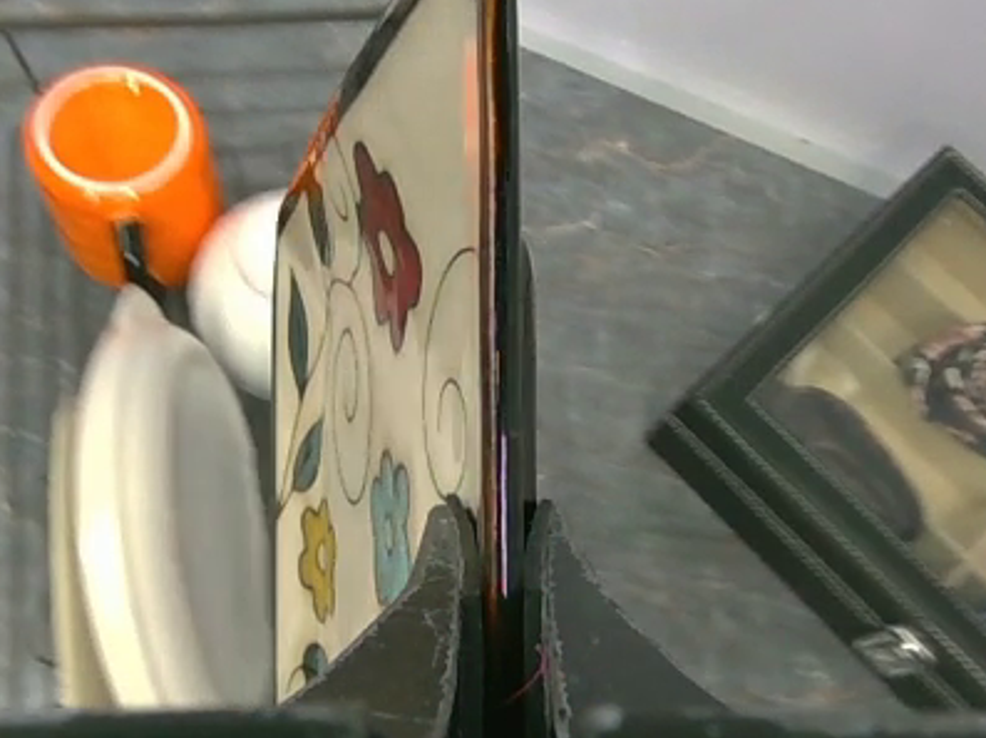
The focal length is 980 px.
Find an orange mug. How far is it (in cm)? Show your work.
Location: (120, 160)
Edges: (83, 67), (179, 285)
Size in the image = √((179 - 83)² + (285 - 67)²) = 238 px
True size ≈ 11.6 cm
Depth = focal length × true size / size in the image = 980 × 11.6 / 238 = 47.8 cm
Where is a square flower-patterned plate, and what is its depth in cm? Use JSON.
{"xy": [396, 291], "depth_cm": 18.0}
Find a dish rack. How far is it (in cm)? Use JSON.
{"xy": [16, 316], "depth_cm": 53.6}
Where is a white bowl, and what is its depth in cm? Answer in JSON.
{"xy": [232, 277], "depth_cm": 47.3}
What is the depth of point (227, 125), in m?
0.60
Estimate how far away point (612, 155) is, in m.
0.63
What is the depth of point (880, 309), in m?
0.54
